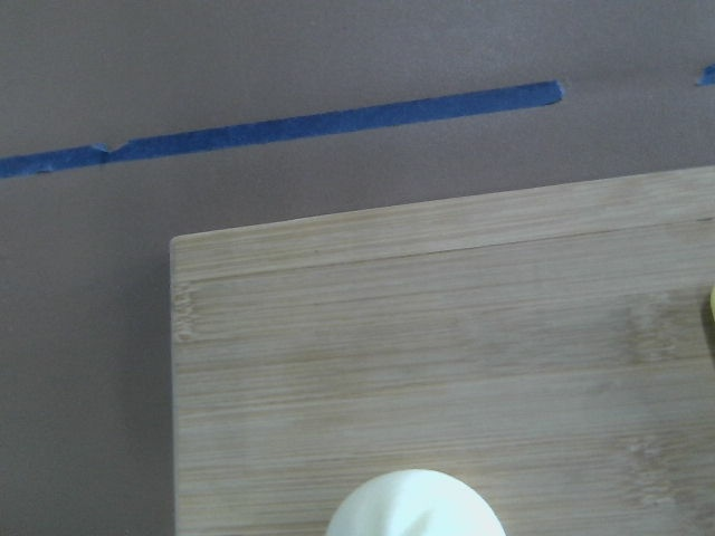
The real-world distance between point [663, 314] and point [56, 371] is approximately 23.6 centimeters.
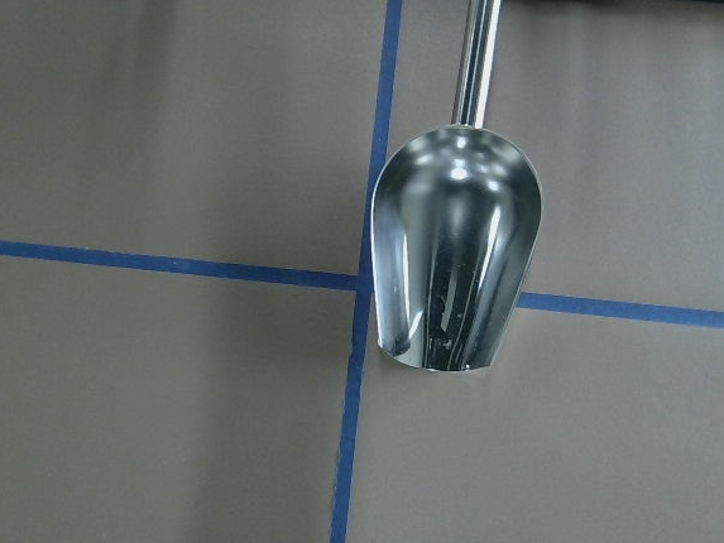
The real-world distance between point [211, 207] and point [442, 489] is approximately 23.4 centimeters.
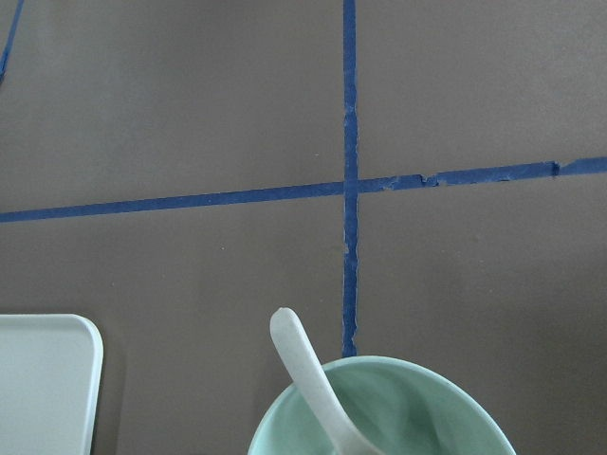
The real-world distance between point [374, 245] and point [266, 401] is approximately 12.5 centimeters.
